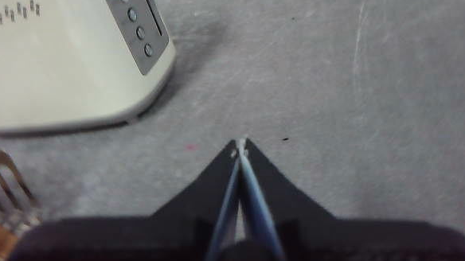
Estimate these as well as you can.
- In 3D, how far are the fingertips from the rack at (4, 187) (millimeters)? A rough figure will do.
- Roughly 291mm
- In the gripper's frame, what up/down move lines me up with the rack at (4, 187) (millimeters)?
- Down: 131mm
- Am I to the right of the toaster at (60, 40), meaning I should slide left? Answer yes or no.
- Yes
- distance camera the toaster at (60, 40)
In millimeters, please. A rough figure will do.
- Roughly 327mm
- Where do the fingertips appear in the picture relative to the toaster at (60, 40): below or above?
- Below
